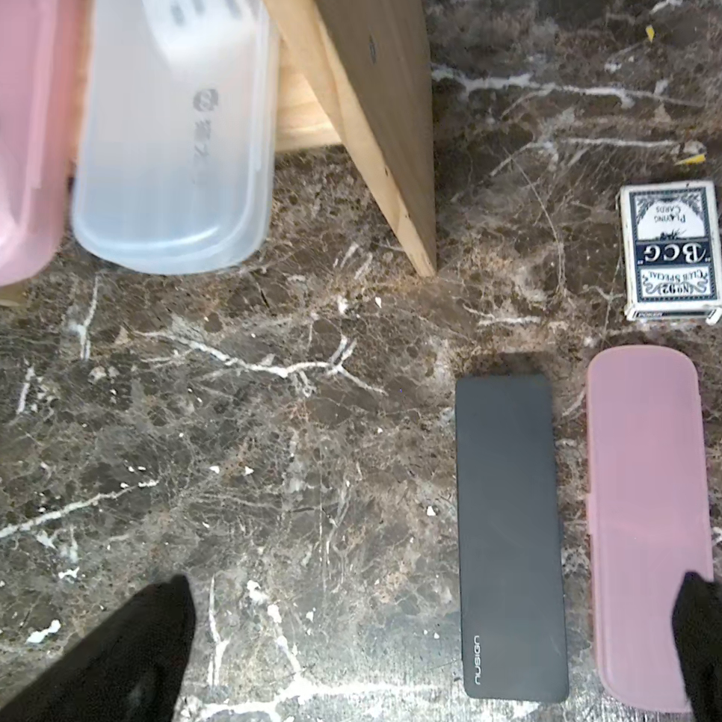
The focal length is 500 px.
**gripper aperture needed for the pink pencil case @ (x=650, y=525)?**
It measures about 7.9 cm.

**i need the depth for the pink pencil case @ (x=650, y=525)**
34.1 cm.

